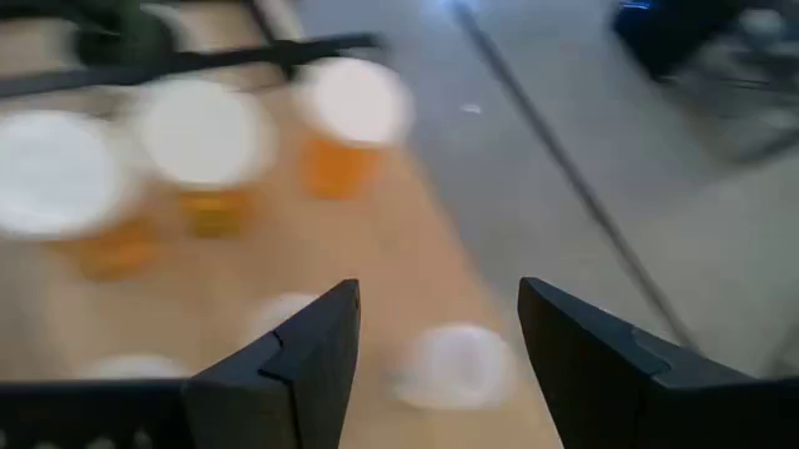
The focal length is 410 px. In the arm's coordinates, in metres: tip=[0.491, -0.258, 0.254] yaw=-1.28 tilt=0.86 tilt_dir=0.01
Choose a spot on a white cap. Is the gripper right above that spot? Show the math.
White cap: pixel (353, 94)
Going straight down, the gripper lands at: (359, 352)
Gap right in the image ≈ -0.024 m
Gap up in the image ≈ 0.098 m
Image right, in the arm's axes = (cos(yaw), sin(yaw)) = (cos(-1.28), sin(-1.28)) = (0.287, -0.958)
Image up, in the arm's axes = (-sin(yaw), cos(yaw)) = (0.958, 0.287)
Move = gap right * image right + gap up * image up = -0.024 * (0.287, -0.958) + 0.098 * (0.958, 0.287) = (0.087, 0.051) m
Goal = tip + move = (0.491, -0.258) + (0.087, 0.051) = (0.578, -0.207) m
Distance to move = sqrt(0.087^2 + 0.051^2) = 0.101 m
Lined up (within 0.02 m)? 0.101 >= 0.02, so no
